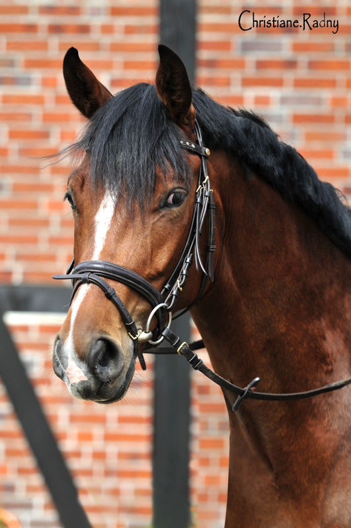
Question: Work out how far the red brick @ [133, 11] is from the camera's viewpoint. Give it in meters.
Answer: 2.89

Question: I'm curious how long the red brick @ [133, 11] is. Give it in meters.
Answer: 0.22

